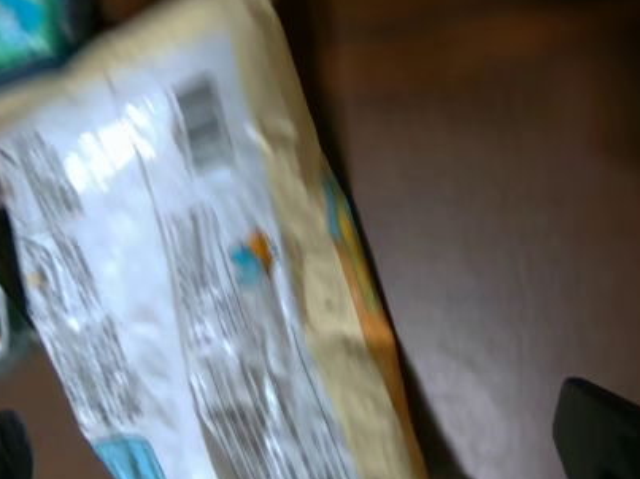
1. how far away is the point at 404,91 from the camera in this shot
Approximately 6.4 inches.
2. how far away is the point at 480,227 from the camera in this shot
Approximately 6.4 inches.
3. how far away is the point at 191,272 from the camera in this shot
Approximately 6.6 inches.
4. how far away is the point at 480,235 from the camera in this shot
Approximately 6.5 inches.
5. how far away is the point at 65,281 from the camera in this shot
Approximately 7.2 inches.
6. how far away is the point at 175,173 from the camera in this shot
Approximately 6.4 inches.
